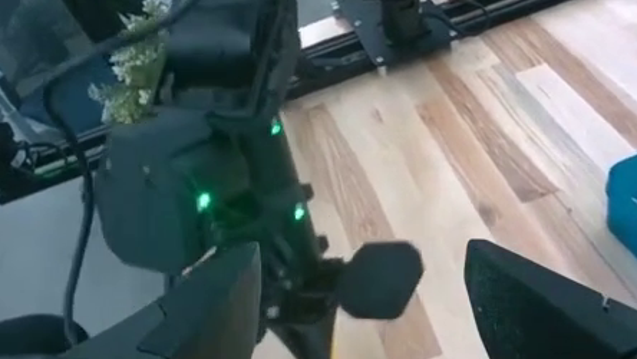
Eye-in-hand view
How far is pixel 494,287 from pixel 228,237, in centimetres? Tell me briefly. -> Measured point to point, pixel 494,287 and pixel 228,237 are 19.6 centimeters apart.
How far is pixel 432,297 from pixel 250,262, in centimetres? Tell me briefly. -> Measured point to point, pixel 432,297 and pixel 250,262 are 36.4 centimeters apart.
How far is pixel 527,105 from pixel 588,267, in centimetres? Tell me briefly. -> Measured point to point, pixel 527,105 and pixel 588,267 are 21.9 centimeters apart.
Does pixel 588,267 or pixel 250,262 sit farther from the camera? Tell me briefly. -> Of pixel 588,267 and pixel 250,262, the one farther from the camera is pixel 588,267.
